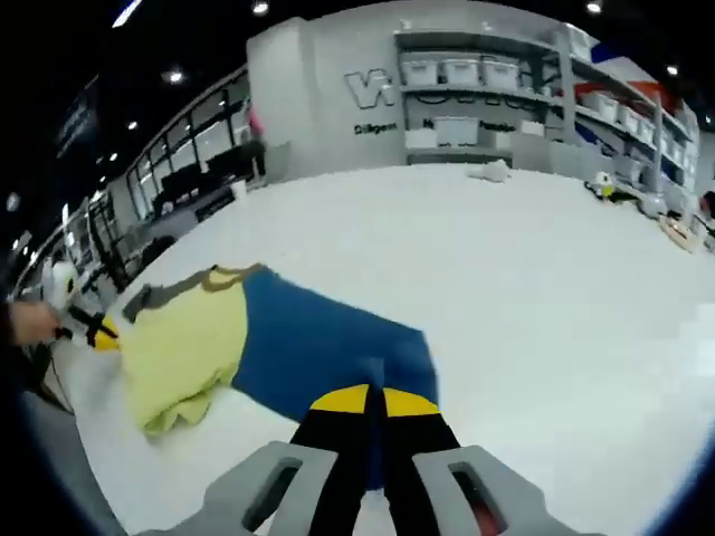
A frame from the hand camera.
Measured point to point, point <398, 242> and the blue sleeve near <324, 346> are 21cm apart.
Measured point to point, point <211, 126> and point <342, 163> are 267cm apart.
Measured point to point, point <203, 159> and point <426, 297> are 468cm apart.
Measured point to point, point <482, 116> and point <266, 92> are 231cm apart.
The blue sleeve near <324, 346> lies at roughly 21cm from the camera.
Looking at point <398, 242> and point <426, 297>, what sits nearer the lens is point <426, 297>.
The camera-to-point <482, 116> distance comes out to 179cm.
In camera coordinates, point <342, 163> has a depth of 244cm.
